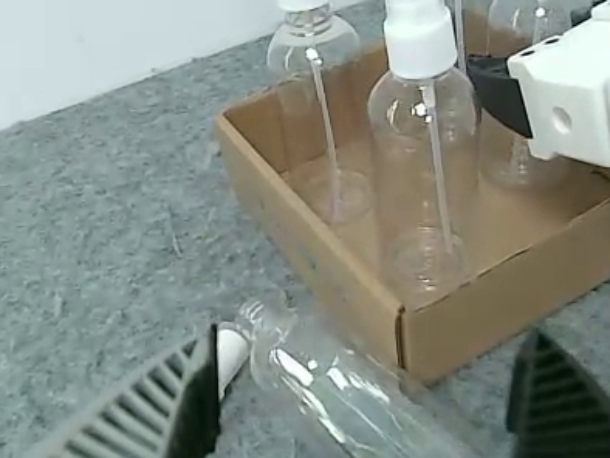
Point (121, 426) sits ninety-three millimetres from the camera.
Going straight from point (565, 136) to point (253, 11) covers two hundred ninety-two millimetres.
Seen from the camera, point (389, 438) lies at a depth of two hundred fifty-two millimetres.
